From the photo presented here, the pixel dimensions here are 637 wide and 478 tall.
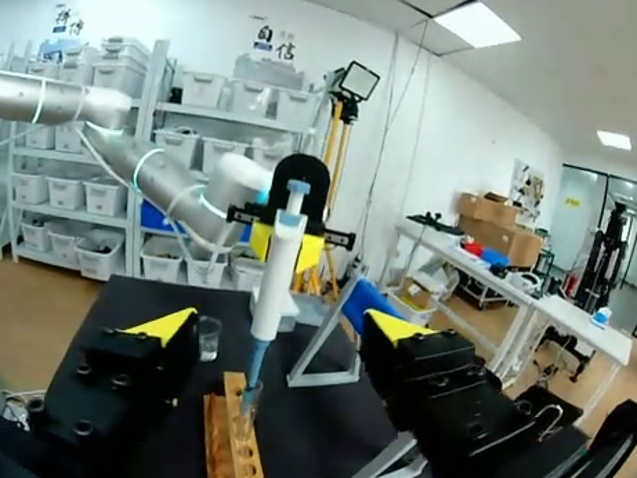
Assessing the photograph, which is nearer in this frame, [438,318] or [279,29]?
[279,29]

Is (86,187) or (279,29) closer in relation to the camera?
(86,187)

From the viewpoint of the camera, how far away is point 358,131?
2579 mm

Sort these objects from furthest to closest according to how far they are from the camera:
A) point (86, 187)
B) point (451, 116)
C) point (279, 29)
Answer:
point (451, 116)
point (279, 29)
point (86, 187)

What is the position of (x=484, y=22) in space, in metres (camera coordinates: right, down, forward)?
(1.431, -1.662, 1.585)

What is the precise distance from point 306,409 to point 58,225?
91.15 inches

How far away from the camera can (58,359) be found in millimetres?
972

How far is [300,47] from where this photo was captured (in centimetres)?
213.8

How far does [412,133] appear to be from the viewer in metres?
2.782

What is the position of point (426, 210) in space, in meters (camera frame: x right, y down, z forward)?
(1.233, -0.298, 3.157)

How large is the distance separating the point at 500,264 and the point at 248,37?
8.700 feet

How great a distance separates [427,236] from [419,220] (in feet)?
0.650

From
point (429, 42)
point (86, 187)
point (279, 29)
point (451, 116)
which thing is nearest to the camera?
point (86, 187)

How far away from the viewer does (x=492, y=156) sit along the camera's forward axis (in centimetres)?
330.2

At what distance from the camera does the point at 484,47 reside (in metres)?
2.036

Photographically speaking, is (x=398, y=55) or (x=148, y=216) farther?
(x=398, y=55)

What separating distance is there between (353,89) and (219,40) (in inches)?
49.80

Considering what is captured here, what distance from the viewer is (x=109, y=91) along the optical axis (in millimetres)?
462

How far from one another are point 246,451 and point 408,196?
2987mm

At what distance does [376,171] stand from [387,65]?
3.556 feet

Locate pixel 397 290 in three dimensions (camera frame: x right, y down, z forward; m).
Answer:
(0.718, 0.475, 2.560)

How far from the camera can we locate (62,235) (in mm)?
1520

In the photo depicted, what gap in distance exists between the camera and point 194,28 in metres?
1.780
